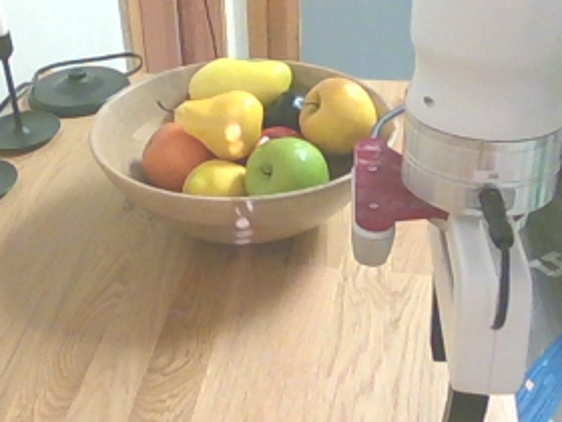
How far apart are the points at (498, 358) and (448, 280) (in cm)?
5.4
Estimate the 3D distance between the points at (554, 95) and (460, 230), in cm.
8.4
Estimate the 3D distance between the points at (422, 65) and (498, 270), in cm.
11.4
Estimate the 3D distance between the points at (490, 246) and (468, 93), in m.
0.077
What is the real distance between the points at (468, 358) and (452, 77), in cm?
14.2
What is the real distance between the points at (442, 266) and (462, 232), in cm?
5.4
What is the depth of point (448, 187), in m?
0.427
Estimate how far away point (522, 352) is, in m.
0.394
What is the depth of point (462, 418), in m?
0.478
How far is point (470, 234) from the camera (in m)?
0.414
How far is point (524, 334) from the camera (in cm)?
39.0
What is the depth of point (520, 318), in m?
0.388
